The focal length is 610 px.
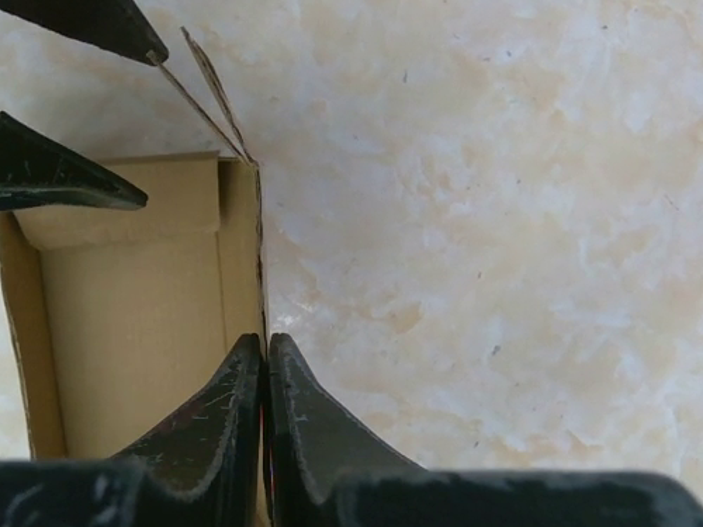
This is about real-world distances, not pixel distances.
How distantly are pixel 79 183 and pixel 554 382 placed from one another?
0.962 feet

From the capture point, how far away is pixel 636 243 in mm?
361

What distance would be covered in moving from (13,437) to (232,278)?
140mm

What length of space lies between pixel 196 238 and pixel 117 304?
2.03 inches

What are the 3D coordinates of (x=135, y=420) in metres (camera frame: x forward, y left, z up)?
(0.306, 0.112, -0.082)

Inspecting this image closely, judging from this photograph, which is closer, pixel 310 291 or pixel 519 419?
pixel 310 291

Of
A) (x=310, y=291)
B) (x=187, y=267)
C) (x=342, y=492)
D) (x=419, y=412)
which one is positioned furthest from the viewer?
(x=419, y=412)

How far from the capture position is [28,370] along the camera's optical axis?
0.906 feet

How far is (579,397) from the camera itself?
1.216ft

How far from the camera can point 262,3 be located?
288 millimetres

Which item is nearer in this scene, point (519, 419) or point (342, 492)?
point (342, 492)

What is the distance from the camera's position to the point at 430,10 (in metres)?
0.309

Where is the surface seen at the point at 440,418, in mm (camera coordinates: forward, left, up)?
(351, -49, -87)

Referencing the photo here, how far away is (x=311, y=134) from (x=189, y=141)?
0.061 m

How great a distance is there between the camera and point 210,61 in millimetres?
286

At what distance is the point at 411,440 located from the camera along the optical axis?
349mm

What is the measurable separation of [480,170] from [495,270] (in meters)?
0.055

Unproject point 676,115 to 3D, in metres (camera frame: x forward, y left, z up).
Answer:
(0.353, -0.177, 0.081)

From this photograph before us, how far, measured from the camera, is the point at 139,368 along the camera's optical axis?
301 mm

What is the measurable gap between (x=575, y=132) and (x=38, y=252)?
0.933ft

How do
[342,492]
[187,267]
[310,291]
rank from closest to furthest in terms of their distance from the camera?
[342,492] → [187,267] → [310,291]

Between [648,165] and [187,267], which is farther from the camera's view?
[648,165]

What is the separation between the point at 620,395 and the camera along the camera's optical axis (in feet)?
1.237
